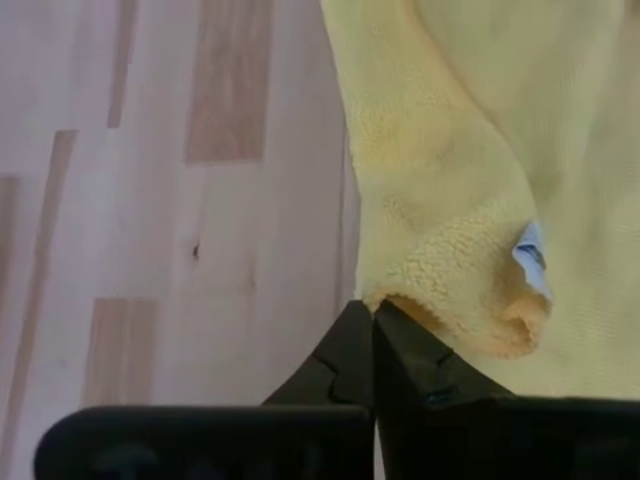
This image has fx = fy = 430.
Along the camera's depth axis, how much farther is the spot at (18, 155) than the spot at (418, 370)?
[A] 19.3 centimeters
[B] 10.8 centimeters
[C] 6.0 centimeters
Answer: A
depth check: the spot at (486, 90) vs the spot at (26, 234), which is farther
[A] the spot at (486, 90)
[B] the spot at (26, 234)
Answer: B
Less than 10 centimeters between the lens and the spot at (564, 104)?
[A] No
[B] Yes
Answer: A
How far is the spot at (564, 302) from me, looking through this camera?
[A] 5.7 centimeters
[B] 17.9 centimeters
[C] 8.3 centimeters
[D] 12.2 centimeters
Answer: B
What's the camera's distance to the spot at (152, 24)?
[A] 52.6 centimeters
[B] 104.2 centimeters
[C] 26.5 centimeters
Answer: C
What is the distance between the spot at (18, 155) and the spot at (418, 370), measured point to point?
[A] 13.6 centimeters
[B] 28.7 centimeters
Answer: B
